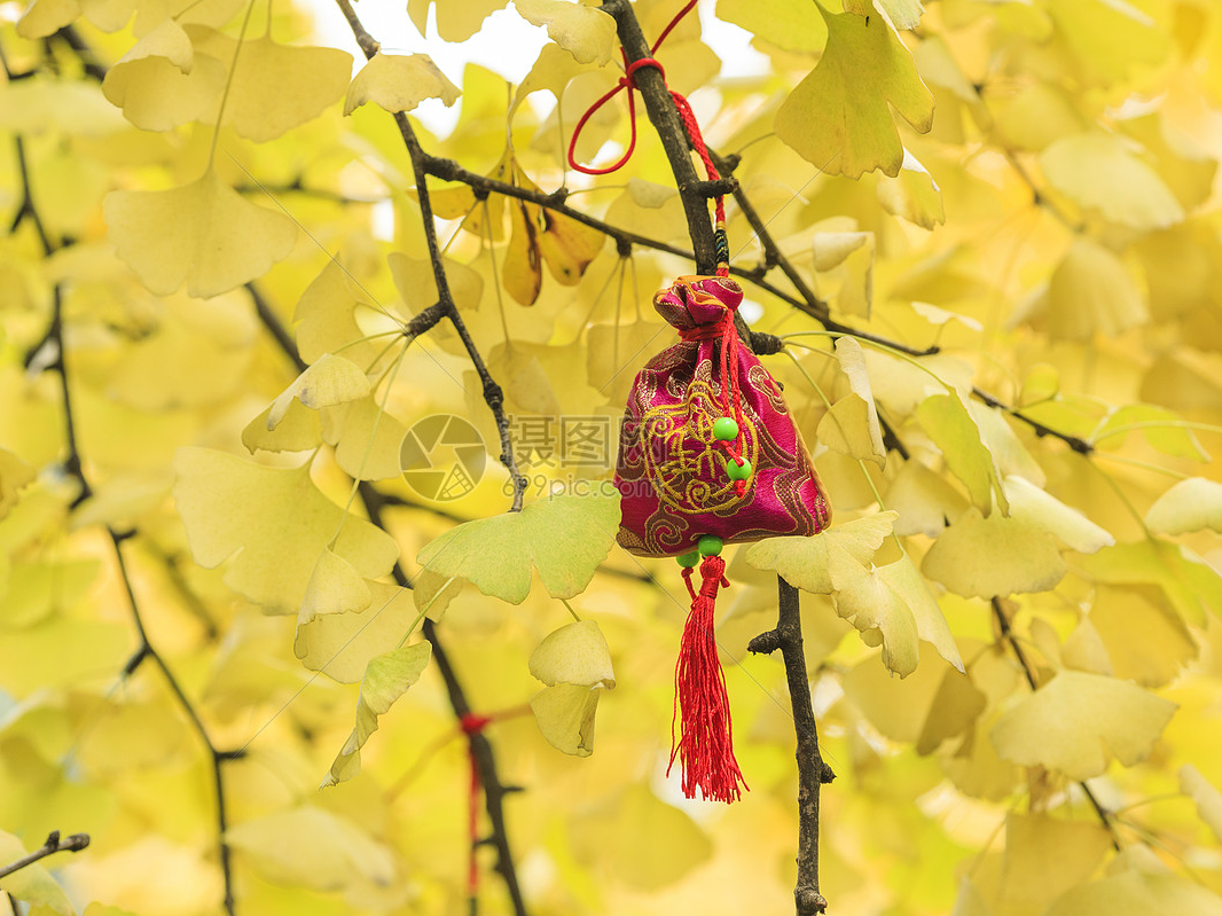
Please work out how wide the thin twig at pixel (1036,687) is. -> 0.3 cm
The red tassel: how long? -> 7.4 cm
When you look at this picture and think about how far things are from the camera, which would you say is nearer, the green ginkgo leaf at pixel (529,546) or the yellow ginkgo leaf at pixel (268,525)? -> the green ginkgo leaf
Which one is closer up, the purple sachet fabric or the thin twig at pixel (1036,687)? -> the purple sachet fabric
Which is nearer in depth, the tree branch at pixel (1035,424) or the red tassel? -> the red tassel
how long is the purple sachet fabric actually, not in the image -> 8.2 cm
